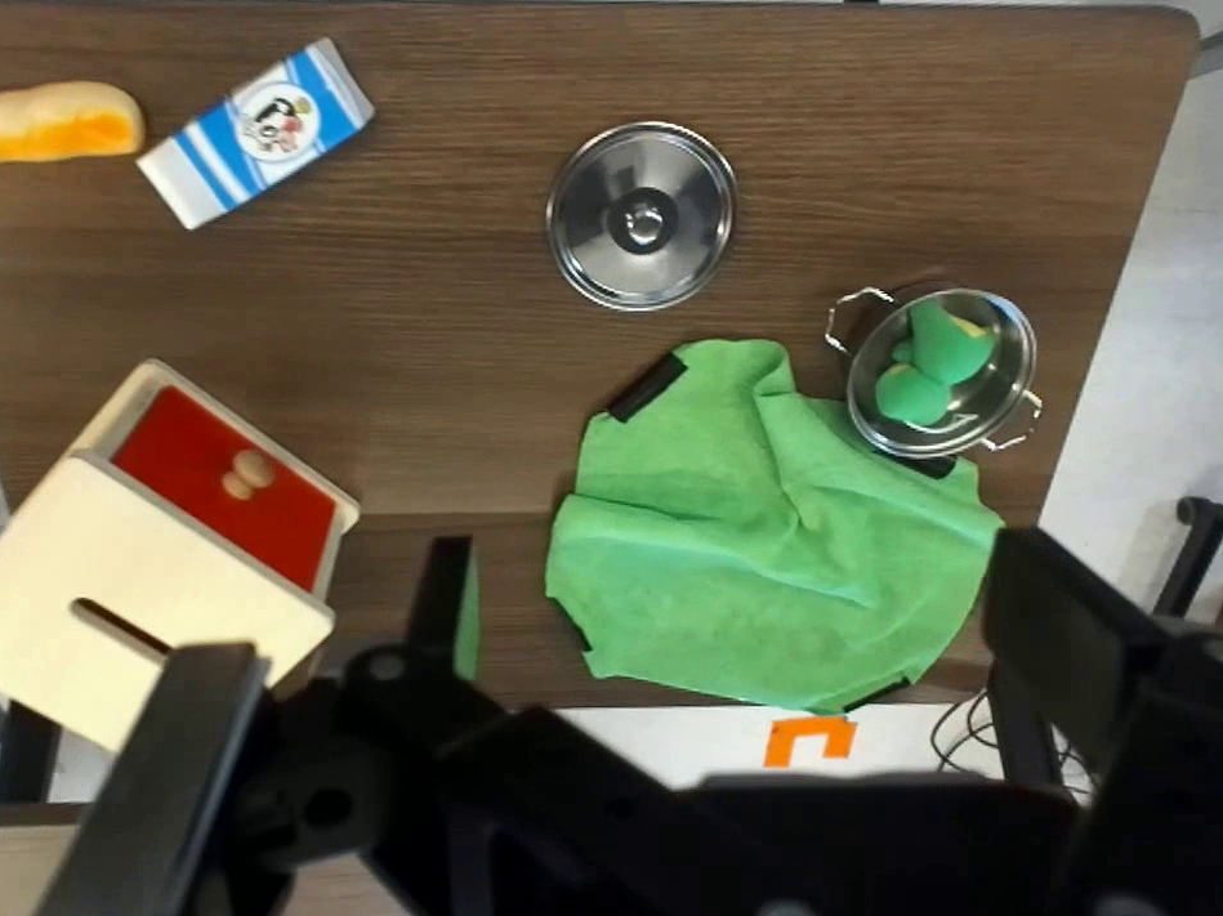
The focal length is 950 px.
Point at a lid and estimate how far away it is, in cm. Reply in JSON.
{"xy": [642, 204], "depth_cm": 48.6}
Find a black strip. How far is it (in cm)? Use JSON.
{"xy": [647, 388], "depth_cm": 53.0}
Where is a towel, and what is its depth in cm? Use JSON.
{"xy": [767, 564], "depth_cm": 58.8}
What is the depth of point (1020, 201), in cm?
49.8
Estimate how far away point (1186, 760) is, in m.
0.090
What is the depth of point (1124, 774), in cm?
8.8
